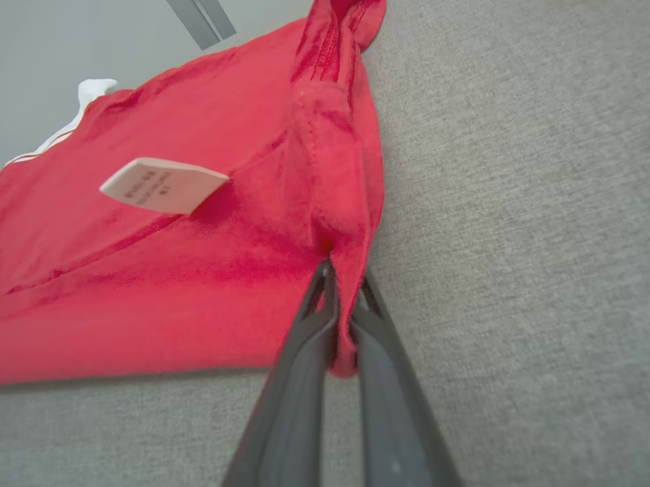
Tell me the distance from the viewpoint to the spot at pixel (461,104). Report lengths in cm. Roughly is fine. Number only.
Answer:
14
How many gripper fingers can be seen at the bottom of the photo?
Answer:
There are two gripper fingers.
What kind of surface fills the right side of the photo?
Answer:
Grey, fabric-like surface
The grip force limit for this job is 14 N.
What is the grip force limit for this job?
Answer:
The grip force limit is 14 N.
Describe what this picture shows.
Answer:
A gripper is pinching the edge of a red garment with a white label, which is spread on a grey surface.
